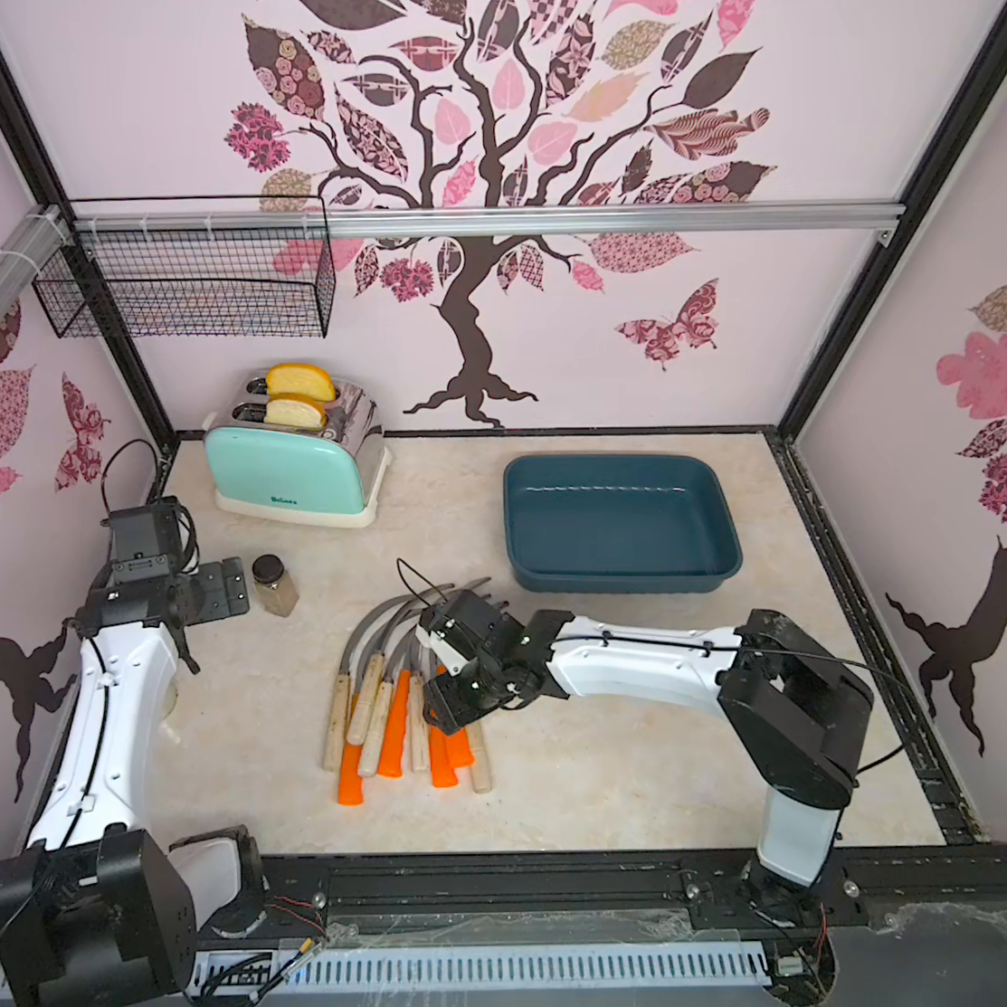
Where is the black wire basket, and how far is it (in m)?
(103, 285), 0.994 m
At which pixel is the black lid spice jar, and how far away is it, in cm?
(280, 597), 95.7 cm
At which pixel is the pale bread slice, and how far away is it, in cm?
(283, 411), 99.6 cm
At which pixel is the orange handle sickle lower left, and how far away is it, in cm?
(351, 776), 83.1 cm
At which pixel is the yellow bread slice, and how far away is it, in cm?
(302, 380), 102.7 cm
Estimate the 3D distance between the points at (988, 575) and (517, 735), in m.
0.630
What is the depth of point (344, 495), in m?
1.051
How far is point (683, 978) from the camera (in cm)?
71.1
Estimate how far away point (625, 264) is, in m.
1.034
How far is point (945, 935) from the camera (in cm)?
73.2
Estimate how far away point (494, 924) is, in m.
0.740
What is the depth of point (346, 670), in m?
0.936
